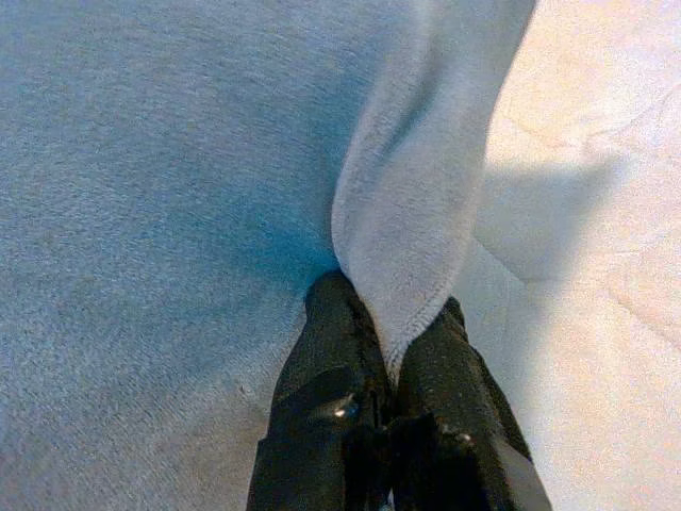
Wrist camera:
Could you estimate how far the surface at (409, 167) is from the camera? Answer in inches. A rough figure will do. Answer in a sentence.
The surface at (409, 167) has a depth from the camera of 3 inches.
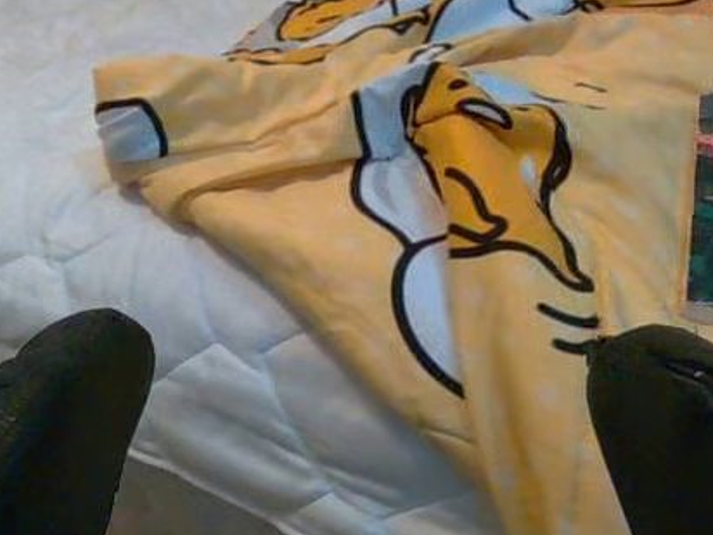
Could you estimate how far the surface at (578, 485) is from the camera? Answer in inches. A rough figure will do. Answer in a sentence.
The surface at (578, 485) has a depth from the camera of 11 inches.
